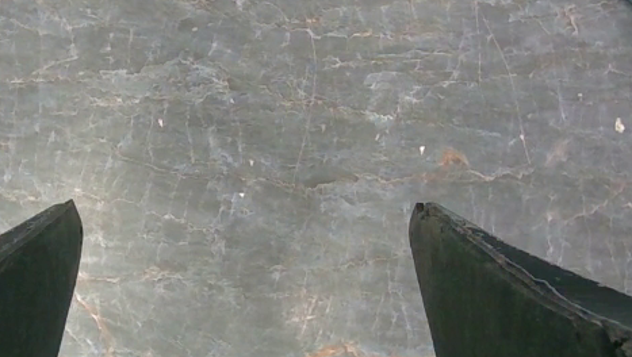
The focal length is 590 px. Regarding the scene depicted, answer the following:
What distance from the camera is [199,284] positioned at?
41.1 cm

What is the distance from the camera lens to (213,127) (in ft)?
1.382

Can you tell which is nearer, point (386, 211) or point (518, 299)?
point (518, 299)

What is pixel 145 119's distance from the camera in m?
0.418

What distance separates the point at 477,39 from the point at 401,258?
0.171 meters

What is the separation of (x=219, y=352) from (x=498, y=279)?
338mm

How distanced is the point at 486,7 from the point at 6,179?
37.7 centimetres

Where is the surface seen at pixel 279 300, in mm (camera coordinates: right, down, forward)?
(-27, 85, 415)

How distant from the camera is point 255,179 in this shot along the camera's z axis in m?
0.420

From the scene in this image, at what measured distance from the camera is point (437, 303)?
0.134m

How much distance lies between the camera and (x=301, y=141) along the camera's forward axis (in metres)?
0.426

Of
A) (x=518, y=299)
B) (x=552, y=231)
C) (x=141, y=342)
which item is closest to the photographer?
(x=518, y=299)

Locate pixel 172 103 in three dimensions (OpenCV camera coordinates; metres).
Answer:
(-0.106, -0.055, 0.420)

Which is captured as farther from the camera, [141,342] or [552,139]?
[552,139]

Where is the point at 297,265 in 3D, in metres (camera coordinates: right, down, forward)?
(-0.014, 0.061, 0.418)

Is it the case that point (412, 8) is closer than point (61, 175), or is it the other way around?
point (61, 175)

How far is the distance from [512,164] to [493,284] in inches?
13.82

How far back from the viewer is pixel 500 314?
0.102 meters

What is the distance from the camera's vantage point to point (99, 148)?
41.3 cm

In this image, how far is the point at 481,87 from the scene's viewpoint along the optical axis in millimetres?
440

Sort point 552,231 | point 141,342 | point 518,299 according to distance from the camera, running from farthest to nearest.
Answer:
1. point 552,231
2. point 141,342
3. point 518,299

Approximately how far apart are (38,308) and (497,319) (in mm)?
87

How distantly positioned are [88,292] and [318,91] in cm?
22.0
